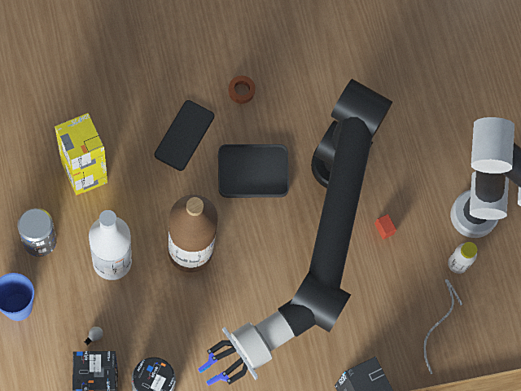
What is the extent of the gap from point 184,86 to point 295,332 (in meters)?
0.635

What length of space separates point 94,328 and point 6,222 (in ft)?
0.916

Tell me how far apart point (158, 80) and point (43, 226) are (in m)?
0.424

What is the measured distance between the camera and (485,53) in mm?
3022

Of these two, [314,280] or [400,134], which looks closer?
[314,280]

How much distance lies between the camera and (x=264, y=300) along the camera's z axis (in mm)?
2832

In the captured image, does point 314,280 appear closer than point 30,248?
Yes

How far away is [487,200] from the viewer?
2.727 meters

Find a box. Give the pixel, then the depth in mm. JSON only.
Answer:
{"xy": [94, 371], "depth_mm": 2570}

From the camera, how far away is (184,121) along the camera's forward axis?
9.583 ft

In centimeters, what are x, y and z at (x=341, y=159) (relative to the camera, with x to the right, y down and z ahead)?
(14.7, -6.6, 263.3)

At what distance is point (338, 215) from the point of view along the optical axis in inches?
102.70

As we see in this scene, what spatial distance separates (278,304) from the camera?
9.292 feet

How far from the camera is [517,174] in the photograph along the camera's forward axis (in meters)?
2.527

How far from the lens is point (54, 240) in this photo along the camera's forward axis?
2.792 meters

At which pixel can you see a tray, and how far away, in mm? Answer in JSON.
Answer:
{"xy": [253, 171], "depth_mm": 2906}

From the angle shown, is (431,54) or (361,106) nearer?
(361,106)

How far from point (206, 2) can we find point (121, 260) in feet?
2.045

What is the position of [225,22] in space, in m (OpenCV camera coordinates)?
(-0.073, -0.358, 3.000)
